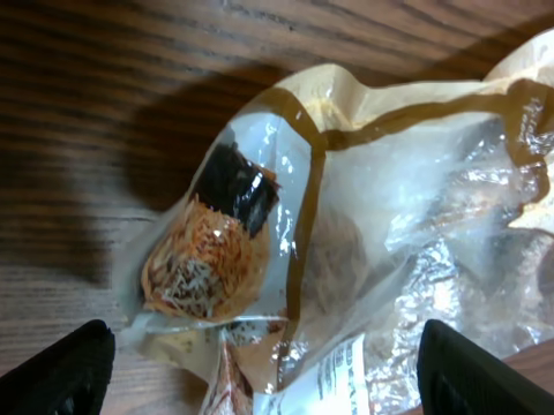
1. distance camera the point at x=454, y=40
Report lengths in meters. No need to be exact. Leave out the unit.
0.10
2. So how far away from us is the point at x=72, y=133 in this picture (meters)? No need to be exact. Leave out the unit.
0.08
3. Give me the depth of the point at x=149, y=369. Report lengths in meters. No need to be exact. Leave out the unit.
0.13
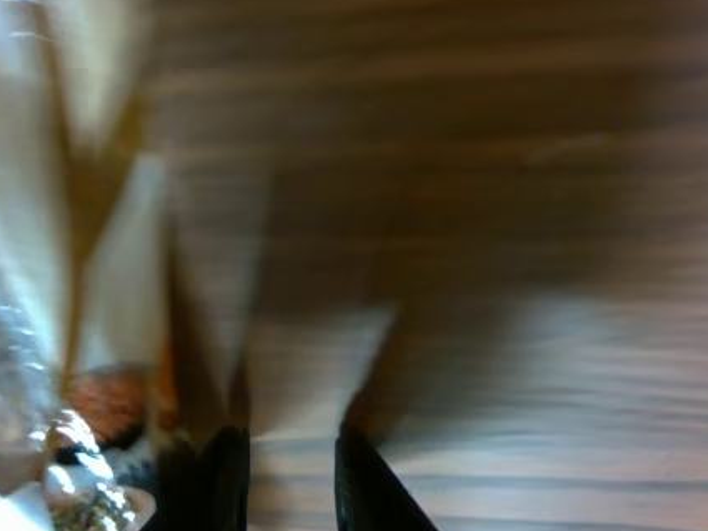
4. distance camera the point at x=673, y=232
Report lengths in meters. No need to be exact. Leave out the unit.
0.07
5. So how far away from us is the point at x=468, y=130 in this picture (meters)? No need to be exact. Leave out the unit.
0.06
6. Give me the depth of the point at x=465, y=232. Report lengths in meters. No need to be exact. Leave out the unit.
0.07
